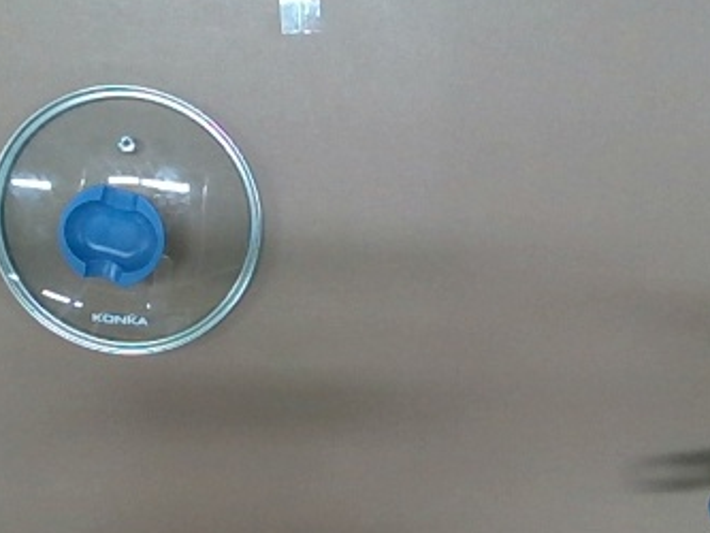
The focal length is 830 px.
**the blue knob @ (111, 235) how wide
Report lengths in mm. Format: JSON**
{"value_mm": 59}

